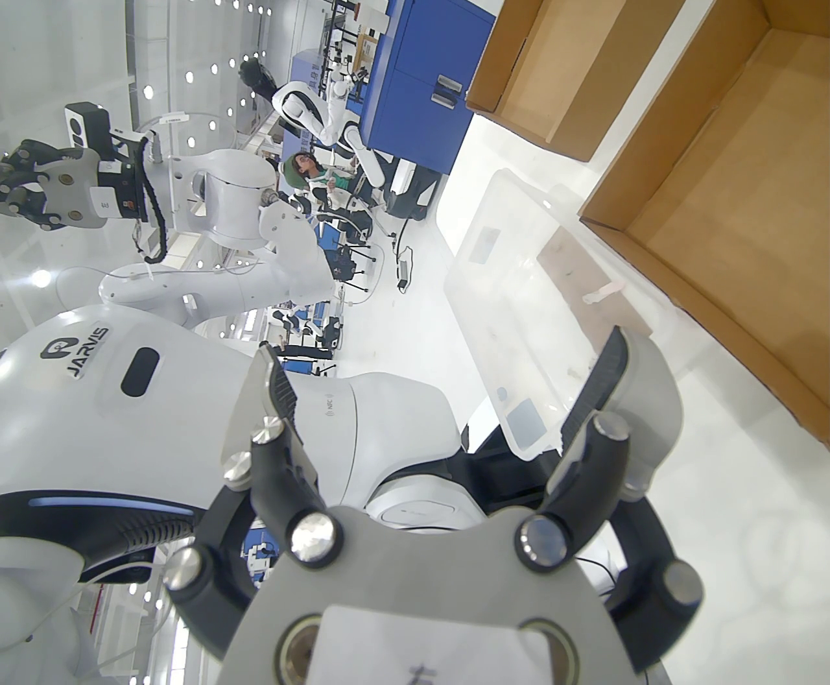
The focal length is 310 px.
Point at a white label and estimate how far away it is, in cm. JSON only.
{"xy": [102, 196], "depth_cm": 27.6}
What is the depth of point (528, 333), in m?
0.445
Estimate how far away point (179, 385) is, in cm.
35.3
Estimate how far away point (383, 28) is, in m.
1.339
